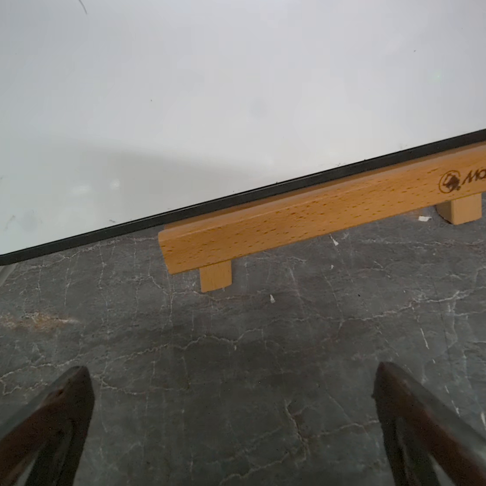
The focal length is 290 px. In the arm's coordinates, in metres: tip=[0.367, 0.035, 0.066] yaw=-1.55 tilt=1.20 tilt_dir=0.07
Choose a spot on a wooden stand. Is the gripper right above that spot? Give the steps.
Wooden stand: pixel (445, 180)
Going straight down, the gripper lands at: (246, 418)
Offset right in the picture ≈ 0.100 m
Offset up in the picture ≈ 0.076 m
Picture right, in the arm's axes = (cos(yaw), sin(yaw)) = (cos(-1.55), sin(-1.55)) = (0.021, -1.000)
Picture up, in the arm's axes = (-sin(yaw), cos(yaw)) = (1.000, 0.021)
Move = offset right × picture right + offset up × picture up = 0.100 × (0.021, -1.000) + 0.076 × (1.000, 0.021) = (0.078, -0.098) m
Target = tip + move = (0.367, 0.035) + (0.078, -0.098) = (0.445, -0.063) m
Length of the move = √(0.078² + (-0.098)²) = 0.125 m
Lined up (within 0.02 m)? 0.125 ≥ 0.02, so no
